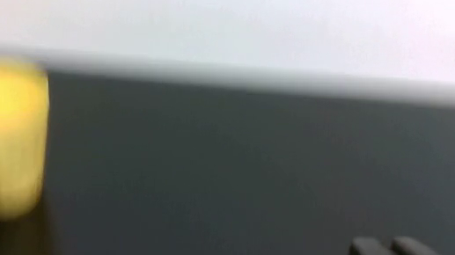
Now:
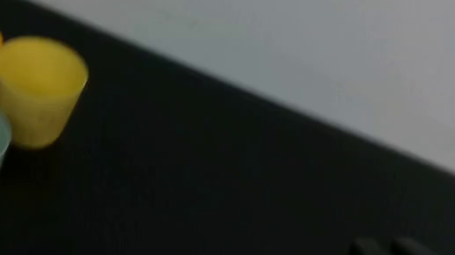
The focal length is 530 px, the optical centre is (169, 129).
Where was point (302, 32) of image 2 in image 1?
[254, 5]
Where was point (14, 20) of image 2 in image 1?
out of view
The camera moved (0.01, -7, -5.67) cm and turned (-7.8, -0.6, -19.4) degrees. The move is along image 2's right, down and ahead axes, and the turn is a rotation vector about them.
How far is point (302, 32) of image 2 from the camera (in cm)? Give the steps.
Same point in image 1: (254, 5)
Lens distortion: small
Corrected for the turn = (254, 5) rotated by (7.8, 0.6, 19.4) degrees = (313, -35)
Parallax in y = -35 − 32 = -67 px
Pixels from centre = -35 − 129 = -164 px
Depth = (focal length × move down − pixels from centre × move ahead) ÷ parallax = (530 × (-7) − (-164) × (-5.67)) ÷ (-67) = (-3710 − 929.88) ÷ (-67) = -4639.88 ÷ (-67) = 69.3 cm
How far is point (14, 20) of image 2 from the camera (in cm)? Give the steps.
Same point in image 1: out of view, so can't triangulate
Depth by eye ≈ 66.2 cm
